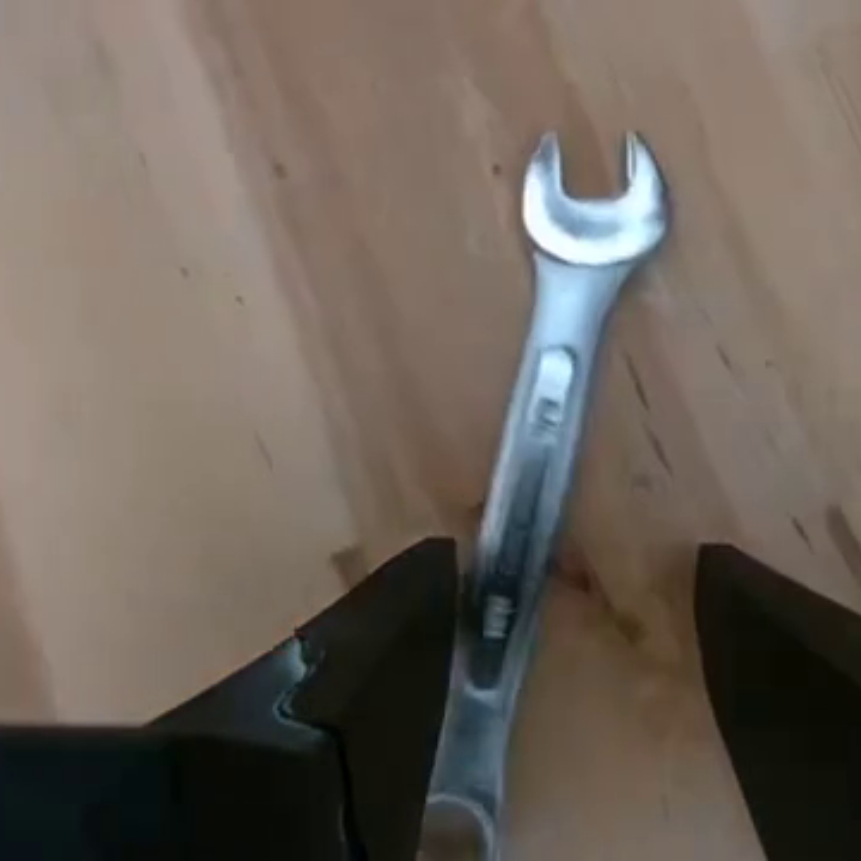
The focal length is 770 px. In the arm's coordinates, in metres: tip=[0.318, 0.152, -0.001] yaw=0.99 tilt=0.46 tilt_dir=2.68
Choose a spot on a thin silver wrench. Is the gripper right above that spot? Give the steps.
Thin silver wrench: at (539, 407)
Where the gripper would land: (580, 562)
Gap right in the image: about -0.006 m
Gap up in the image: about 0.022 m
Image right, in the arm's axes = (cos(yaw), sin(yaw)) = (cos(0.99), sin(0.99)) = (0.549, 0.836)
Image up, in the arm's axes = (-sin(yaw), cos(yaw)) = (-0.836, 0.549)
Move = gap right * image right + gap up * image up = -0.006 * (0.549, 0.836) + 0.022 * (-0.836, 0.549) = (-0.022, 0.007) m
New position = tip + move = (0.318, 0.152) + (-0.022, 0.007) = (0.296, 0.159) m
Length of the move = sqrt((-0.022)^2 + 0.007^2) = 0.023 m
Lined up (within 0.02 m)? 0.023 >= 0.02, so no
